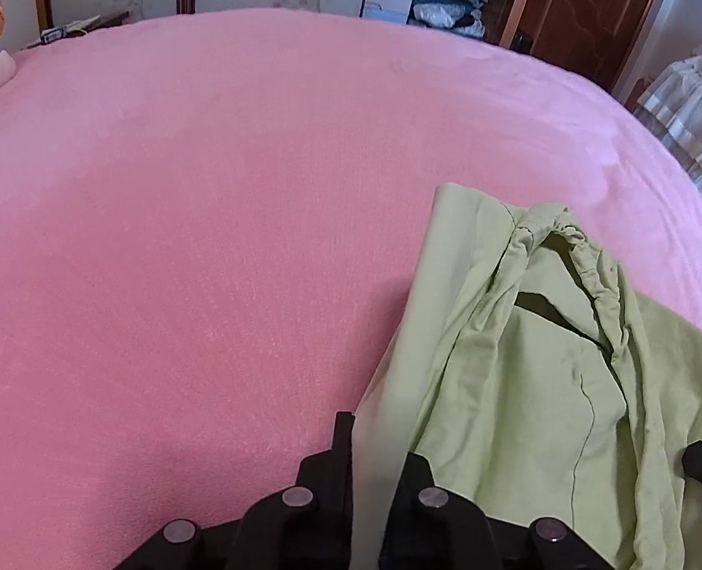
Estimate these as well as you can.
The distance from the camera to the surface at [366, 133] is 33 cm.
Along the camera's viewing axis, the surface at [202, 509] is 12 cm out.
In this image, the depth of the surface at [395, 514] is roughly 7 cm.
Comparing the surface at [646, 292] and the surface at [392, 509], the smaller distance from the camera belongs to the surface at [392, 509].
